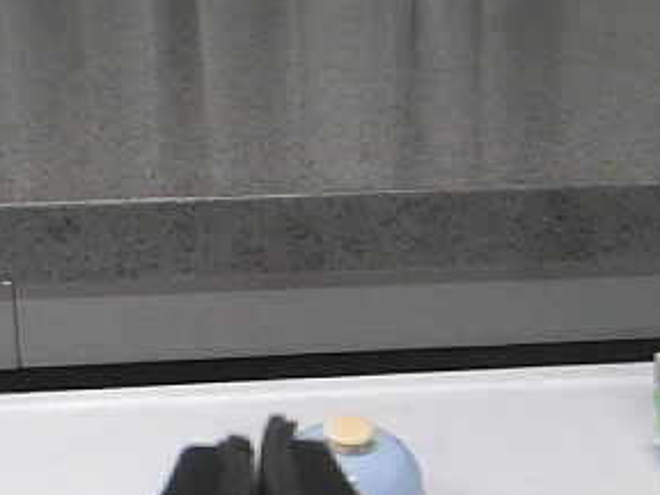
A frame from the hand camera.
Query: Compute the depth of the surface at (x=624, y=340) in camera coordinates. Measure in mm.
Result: 578 millimeters
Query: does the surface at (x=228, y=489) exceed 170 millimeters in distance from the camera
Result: no
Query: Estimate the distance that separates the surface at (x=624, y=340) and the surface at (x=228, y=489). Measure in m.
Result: 0.496 meters
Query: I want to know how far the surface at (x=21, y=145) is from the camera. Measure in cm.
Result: 58.0 centimeters
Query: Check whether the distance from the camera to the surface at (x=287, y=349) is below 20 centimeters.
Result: no
